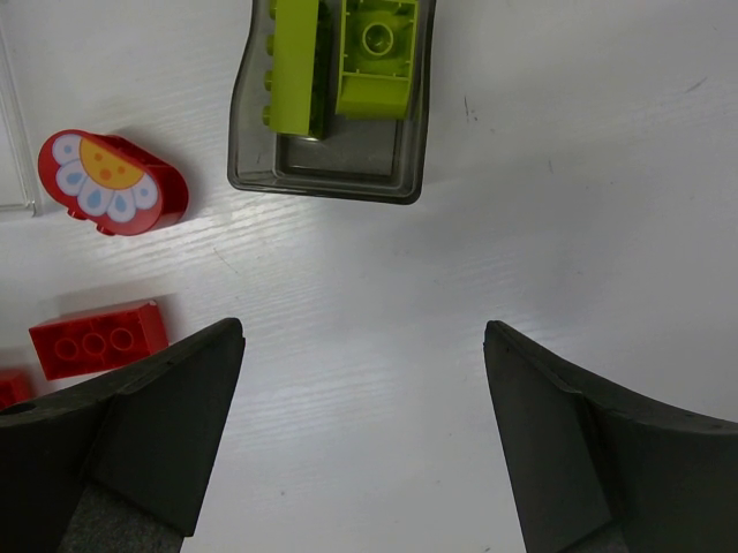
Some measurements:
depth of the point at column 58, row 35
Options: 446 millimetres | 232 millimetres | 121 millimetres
232 millimetres
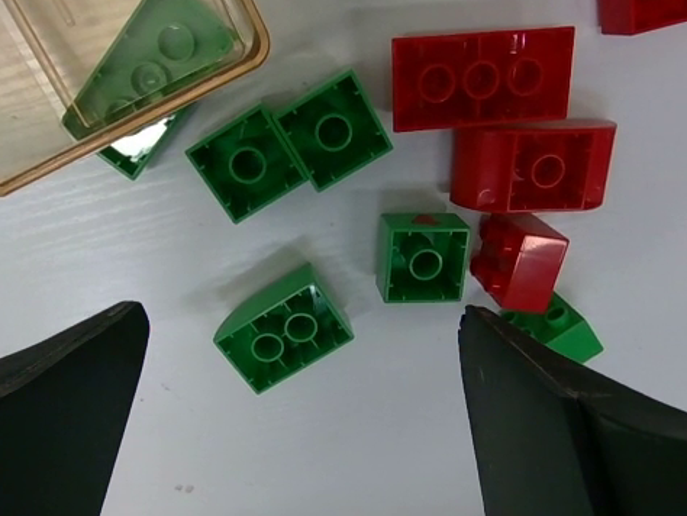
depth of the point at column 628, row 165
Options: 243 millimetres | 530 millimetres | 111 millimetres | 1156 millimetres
243 millimetres
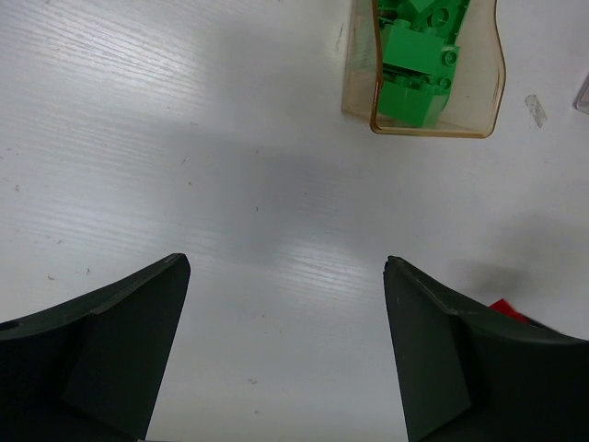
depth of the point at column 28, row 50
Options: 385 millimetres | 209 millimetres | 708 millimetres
209 millimetres
